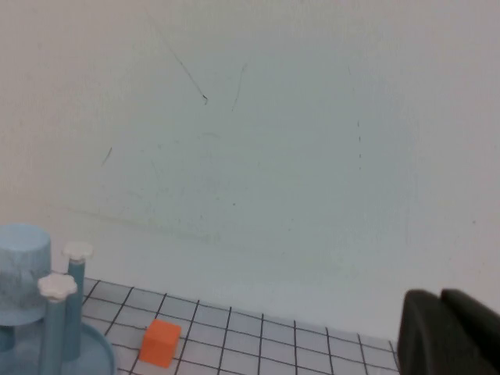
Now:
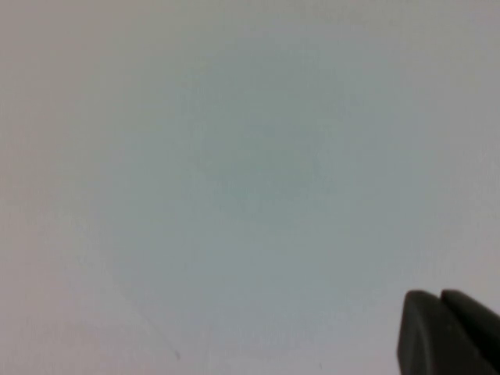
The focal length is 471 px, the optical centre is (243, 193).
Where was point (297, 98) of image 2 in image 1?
out of view
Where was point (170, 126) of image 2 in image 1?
out of view
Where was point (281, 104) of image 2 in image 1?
out of view
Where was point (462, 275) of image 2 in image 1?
out of view
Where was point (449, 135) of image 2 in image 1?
out of view
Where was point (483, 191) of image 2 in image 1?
out of view
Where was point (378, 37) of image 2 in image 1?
out of view
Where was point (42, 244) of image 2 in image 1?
out of view
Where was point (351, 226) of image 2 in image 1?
out of view
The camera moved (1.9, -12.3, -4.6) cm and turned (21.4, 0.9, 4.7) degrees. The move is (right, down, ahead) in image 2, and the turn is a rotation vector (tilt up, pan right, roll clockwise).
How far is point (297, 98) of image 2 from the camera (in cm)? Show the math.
Match in image 1: out of view, so can't triangulate
Depth by eye ≈ 46.4 cm
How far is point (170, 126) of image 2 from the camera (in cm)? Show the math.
Match in image 1: out of view, so can't triangulate
Depth by eye ≈ 47.9 cm
